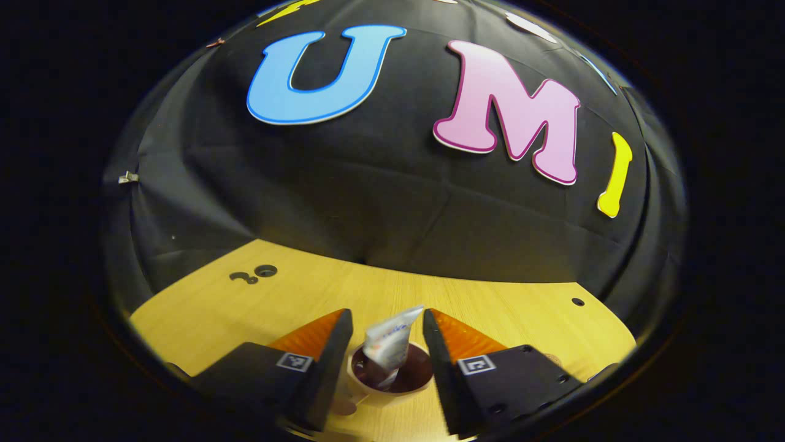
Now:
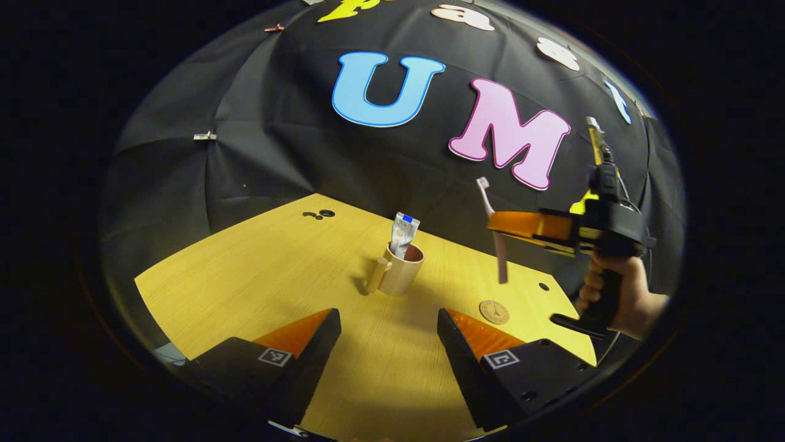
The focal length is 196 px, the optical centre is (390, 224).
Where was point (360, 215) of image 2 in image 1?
[316, 266]
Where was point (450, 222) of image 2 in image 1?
[453, 256]
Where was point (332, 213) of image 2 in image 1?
[274, 270]
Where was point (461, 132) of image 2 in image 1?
[450, 111]
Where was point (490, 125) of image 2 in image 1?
[491, 97]
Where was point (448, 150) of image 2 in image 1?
[433, 140]
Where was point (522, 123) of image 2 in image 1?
[530, 93]
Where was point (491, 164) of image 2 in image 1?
[504, 155]
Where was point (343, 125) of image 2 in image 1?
[267, 135]
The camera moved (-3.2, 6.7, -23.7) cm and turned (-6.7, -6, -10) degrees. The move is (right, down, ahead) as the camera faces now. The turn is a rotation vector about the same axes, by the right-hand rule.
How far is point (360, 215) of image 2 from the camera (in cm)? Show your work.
Same point in image 1: (316, 266)
Lens distortion: too large to triangulate
Depth ≈ 68.0 cm
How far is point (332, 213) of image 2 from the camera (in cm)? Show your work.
Same point in image 1: (274, 270)
Lens distortion: too large to triangulate
Depth ≈ 63.2 cm
